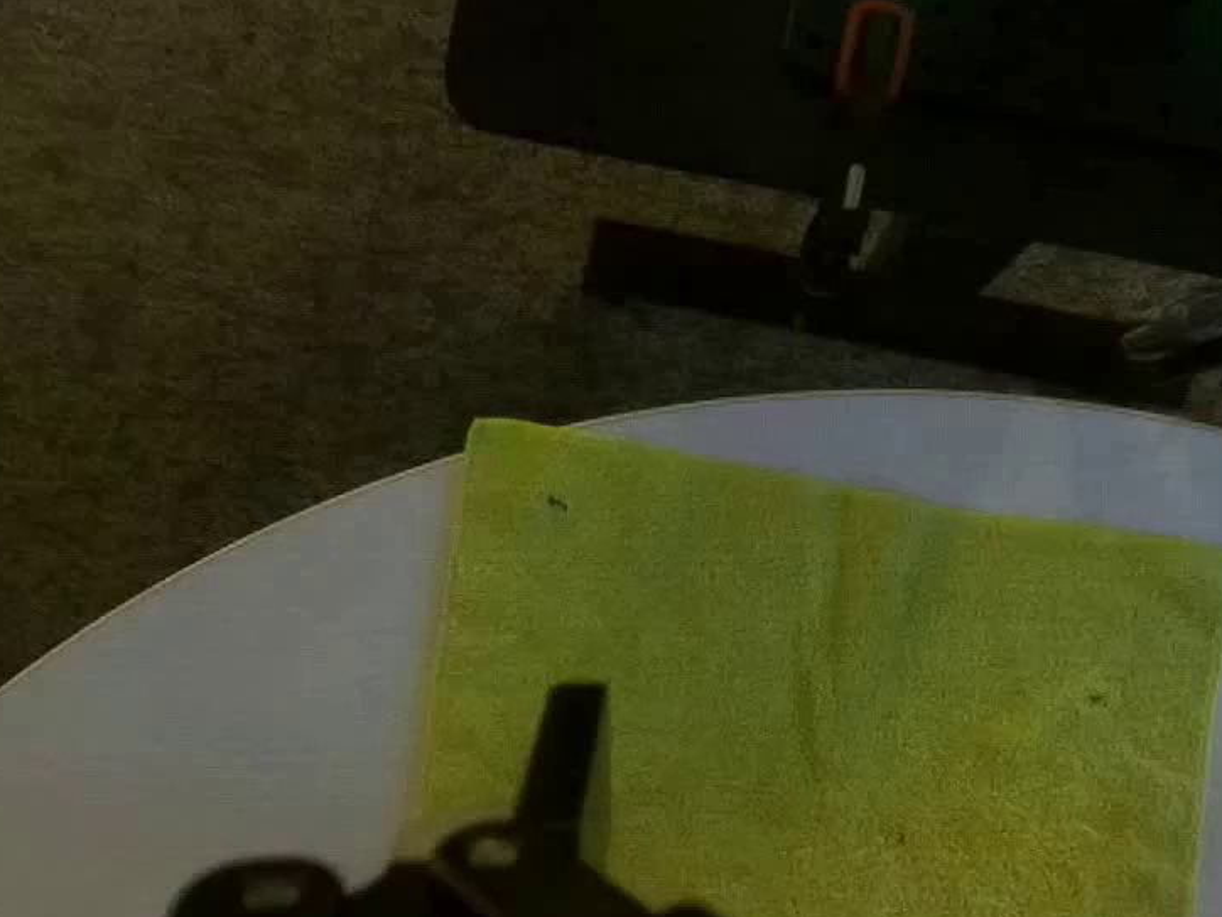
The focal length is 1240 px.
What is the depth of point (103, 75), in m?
1.34
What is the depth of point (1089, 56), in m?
0.56
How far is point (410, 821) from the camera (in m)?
0.58
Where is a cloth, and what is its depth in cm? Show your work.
Location: (912, 672)
Edge pixels: (434, 668), (1198, 806)
Apparent size = √((1198 - 434)² + (806 - 668)²) = 776 px
Real size ≈ 35.9 cm
Depth = focal length · real size / apparent size = 1240 · 35.9 / 776 = 57.4 cm
